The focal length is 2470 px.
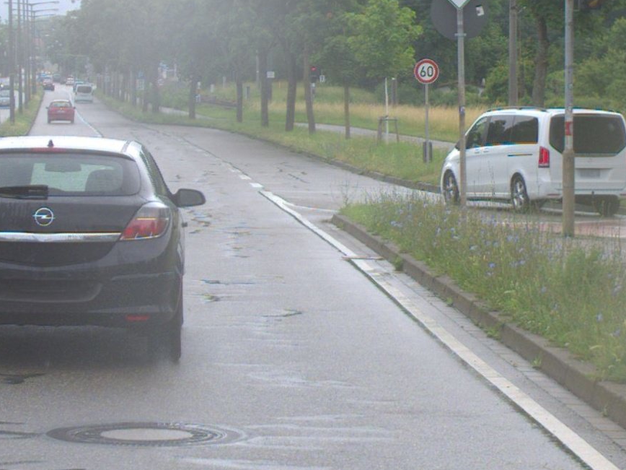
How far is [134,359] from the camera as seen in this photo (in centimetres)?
1615

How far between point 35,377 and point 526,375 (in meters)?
3.09

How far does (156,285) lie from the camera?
14477 millimetres

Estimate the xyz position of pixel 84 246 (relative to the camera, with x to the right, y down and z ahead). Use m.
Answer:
(-1.33, 0.07, 14.41)

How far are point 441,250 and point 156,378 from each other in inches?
461

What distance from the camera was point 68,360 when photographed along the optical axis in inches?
573

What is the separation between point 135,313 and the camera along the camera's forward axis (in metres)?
14.5

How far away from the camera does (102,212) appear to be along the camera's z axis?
14436mm

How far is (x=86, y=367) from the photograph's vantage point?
49.7 feet

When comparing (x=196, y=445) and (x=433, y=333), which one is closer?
(x=196, y=445)

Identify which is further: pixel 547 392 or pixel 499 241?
pixel 499 241

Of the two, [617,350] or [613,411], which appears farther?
[617,350]

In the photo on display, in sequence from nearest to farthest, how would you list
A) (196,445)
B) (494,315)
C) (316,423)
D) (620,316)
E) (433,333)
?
(196,445) → (316,423) → (620,316) → (433,333) → (494,315)

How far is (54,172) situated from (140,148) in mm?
531

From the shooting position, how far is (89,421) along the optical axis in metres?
12.6

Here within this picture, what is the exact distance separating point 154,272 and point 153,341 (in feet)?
1.79

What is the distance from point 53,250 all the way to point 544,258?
5.53 metres

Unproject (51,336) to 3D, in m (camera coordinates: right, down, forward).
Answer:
(-1.53, 0.58, 14.44)

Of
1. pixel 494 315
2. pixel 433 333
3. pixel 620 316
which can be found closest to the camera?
pixel 620 316

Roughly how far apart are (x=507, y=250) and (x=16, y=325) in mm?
7707

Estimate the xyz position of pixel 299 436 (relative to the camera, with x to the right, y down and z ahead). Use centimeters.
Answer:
(-6, 98, 1213)

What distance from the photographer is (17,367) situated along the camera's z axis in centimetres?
1487

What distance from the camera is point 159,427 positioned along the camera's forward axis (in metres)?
12.3
